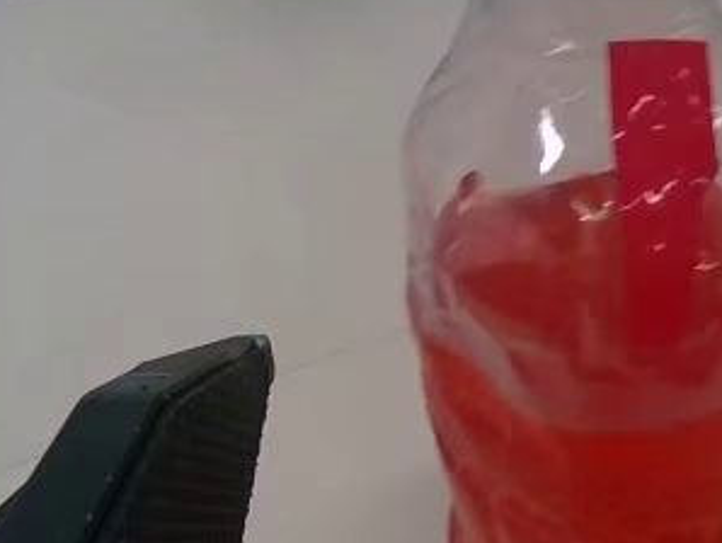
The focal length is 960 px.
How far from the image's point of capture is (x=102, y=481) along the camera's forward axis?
0.229ft

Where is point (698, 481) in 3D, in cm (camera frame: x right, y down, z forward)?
(4.8, 3.0, 13.0)

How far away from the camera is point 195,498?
0.268ft

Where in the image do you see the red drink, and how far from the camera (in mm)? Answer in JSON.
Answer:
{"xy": [609, 500], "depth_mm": 132}

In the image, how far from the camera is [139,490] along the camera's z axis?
71mm

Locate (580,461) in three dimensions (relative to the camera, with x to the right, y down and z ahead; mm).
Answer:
(30, 26, 129)

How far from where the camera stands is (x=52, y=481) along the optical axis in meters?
0.071

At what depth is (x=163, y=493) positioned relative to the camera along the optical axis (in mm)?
75

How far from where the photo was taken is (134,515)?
70mm

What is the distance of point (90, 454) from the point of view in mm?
73

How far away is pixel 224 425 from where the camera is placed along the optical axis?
9.1cm
